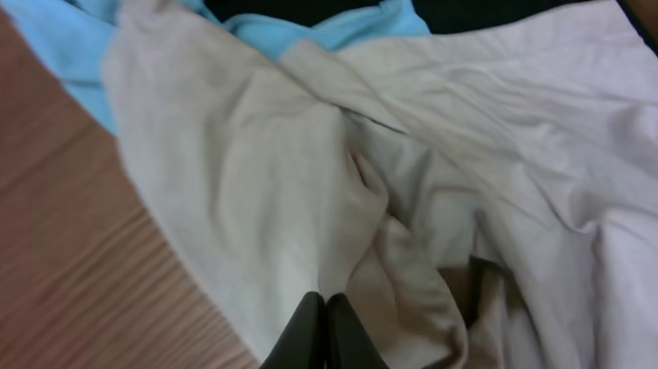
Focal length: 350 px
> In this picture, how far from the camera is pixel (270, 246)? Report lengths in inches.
about 6.9 inches
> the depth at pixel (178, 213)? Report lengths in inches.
about 7.6 inches
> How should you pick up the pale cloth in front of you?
Pinch a raised fold and lift gently.
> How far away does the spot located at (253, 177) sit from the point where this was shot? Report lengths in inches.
about 7.2 inches
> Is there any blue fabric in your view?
Yes, there is some light blue fabric near the top.
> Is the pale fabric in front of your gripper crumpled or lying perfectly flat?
It is crumpled, with loose folds and wrinkles.
